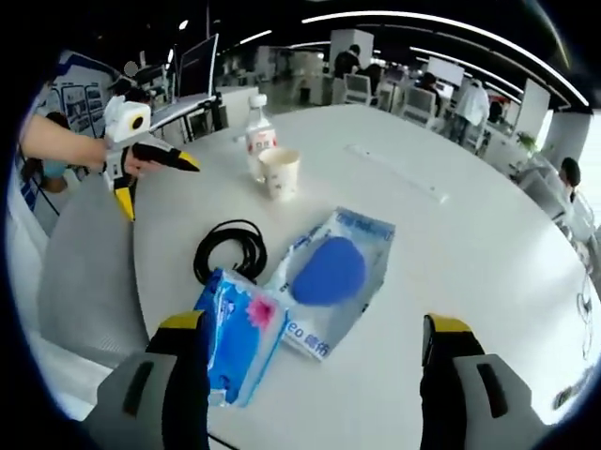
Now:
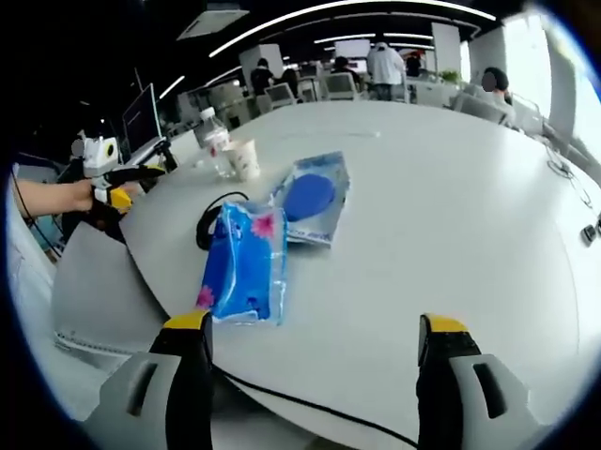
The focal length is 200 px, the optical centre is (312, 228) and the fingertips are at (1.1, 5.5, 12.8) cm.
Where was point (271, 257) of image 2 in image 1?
[257, 350]
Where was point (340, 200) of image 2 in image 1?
[362, 304]
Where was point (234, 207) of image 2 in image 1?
[232, 285]
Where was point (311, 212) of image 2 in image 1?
[325, 300]
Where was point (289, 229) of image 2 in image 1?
[289, 321]
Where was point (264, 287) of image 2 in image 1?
[240, 374]
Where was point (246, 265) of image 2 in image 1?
[229, 344]
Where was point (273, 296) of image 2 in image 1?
[246, 386]
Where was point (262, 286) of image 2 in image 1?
[238, 372]
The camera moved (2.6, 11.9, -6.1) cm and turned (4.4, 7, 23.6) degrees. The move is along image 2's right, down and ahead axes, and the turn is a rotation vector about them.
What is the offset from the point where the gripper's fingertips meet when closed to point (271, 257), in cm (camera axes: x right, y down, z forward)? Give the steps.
In image 1: (257, 350)
Lens distortion: too large to triangulate
Estimated depth ~ 21.0 cm
Right of the camera = (x - centre x) * depth / focal length = (271 - 312) * 21.0 / 200 = -4.3 cm
Down from the camera = (y - centre y) * depth / focal length = (257 - 228) * 21.0 / 200 = 3.0 cm
From the fingertips = (right, down, depth) - fingertips = (-4.3, 3.0, 21.0) - (1.1, 5.5, 12.8) = (-5.4, -2.5, 8.2) cm
If I closed now, would that point be between the fingertips? no
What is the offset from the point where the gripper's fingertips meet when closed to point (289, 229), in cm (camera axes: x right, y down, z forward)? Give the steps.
In image 1: (289, 321)
Lens distortion: small
Corrected for the turn = (289, 321) rotated by (-4.4, -7, -23.6) degrees = (308, 348)
Parallax in y = 348 - 229 = 119 px
Pixels from centre = 348 - 228 = 120 px
Depth = (focal length * move down - pixels from centre * move ahead) / parallax = (200 * 11.9 - 120 * (-6.1)) / 119 = (2380 - (-732)) / 119 = 3112 / 119 = 26.2 cm
Right of the camera = (x - centre x) * depth / focal length = (289 - 312) * 26.2 / 200 = -3.0 cm
Down from the camera = (y - centre y) * depth / focal length = (229 - 228) * 26.2 / 200 = 0.1 cm
From the fingertips = (right, down, depth) - fingertips = (-3.0, 0.1, 26.2) - (1.1, 5.5, 12.8) = (-4.1, -5.4, 13.4) cm
If I closed now, would that point be between the fingertips? no
